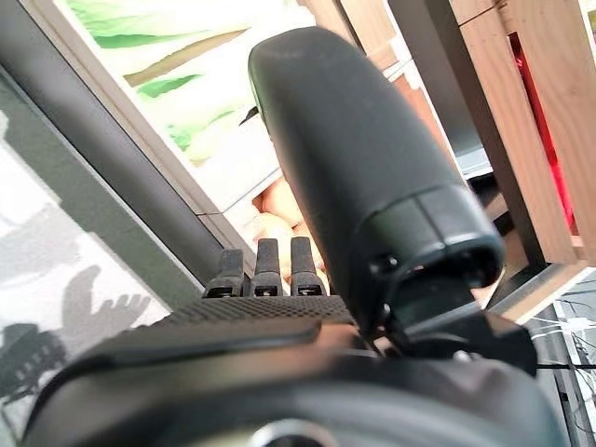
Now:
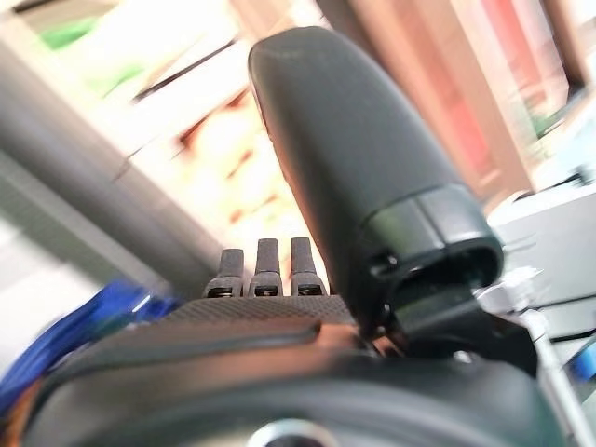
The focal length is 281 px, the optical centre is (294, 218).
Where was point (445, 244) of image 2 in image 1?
on the gripper
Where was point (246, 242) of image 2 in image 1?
hidden
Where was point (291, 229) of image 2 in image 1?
hidden
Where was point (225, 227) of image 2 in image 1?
hidden
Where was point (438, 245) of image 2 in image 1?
on the gripper
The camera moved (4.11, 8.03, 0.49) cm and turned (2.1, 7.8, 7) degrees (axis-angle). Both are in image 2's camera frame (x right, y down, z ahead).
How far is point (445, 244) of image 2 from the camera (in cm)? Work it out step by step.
In image 1: it moves with the camera, so can't triangulate
Depth by eye: about 5.0 cm
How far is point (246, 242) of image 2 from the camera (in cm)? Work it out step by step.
In image 1: hidden, so can't triangulate
Depth by eye: about 35.1 cm
